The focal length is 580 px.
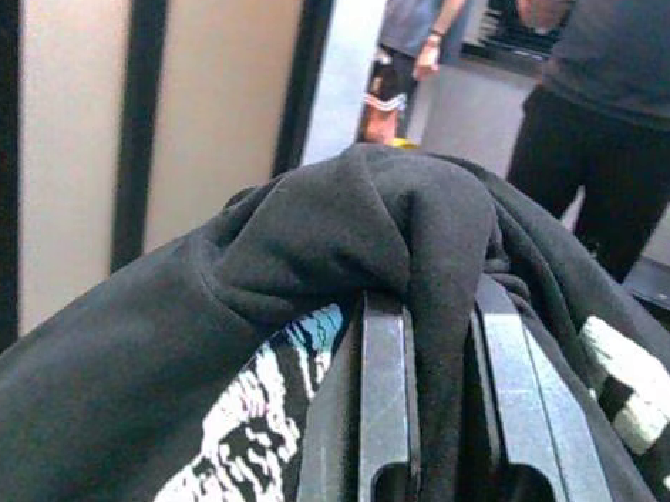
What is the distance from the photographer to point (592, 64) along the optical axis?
1.068 meters

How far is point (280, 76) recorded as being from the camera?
1.085 metres

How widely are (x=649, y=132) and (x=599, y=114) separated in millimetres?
98

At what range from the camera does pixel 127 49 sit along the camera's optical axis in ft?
2.683

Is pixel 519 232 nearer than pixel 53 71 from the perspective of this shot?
Yes

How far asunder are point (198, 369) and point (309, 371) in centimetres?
3.0

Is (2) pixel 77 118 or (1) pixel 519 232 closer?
(1) pixel 519 232

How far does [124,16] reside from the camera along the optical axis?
791 millimetres

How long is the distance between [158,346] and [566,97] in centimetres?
116.8

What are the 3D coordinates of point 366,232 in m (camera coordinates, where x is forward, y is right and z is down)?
(0.095, 0.005, -0.003)

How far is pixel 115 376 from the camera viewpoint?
0.120 metres

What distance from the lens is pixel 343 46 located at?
116.5cm

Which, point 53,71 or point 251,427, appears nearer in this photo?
point 251,427

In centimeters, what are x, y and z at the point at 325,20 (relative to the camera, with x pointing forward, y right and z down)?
(107.6, -1.9, -44.4)

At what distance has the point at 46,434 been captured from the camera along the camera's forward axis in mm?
122

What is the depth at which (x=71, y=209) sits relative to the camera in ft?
2.859

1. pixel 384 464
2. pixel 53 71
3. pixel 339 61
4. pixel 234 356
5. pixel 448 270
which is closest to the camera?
pixel 384 464

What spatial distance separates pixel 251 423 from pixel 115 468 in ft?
0.125

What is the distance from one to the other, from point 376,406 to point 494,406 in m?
0.015

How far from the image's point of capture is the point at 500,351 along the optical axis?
77 mm

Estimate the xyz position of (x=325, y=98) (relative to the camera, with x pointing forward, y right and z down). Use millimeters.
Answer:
(1193, -21, -322)

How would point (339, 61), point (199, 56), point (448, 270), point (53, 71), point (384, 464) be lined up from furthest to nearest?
1. point (339, 61)
2. point (199, 56)
3. point (53, 71)
4. point (448, 270)
5. point (384, 464)
